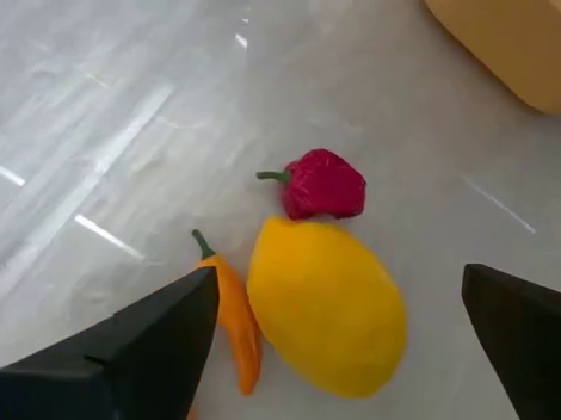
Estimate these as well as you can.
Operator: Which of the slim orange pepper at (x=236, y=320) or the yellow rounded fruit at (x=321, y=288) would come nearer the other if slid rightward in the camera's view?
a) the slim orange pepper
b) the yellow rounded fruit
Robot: a) the slim orange pepper
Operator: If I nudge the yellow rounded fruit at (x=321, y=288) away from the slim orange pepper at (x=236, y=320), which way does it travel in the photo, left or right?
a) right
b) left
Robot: a) right
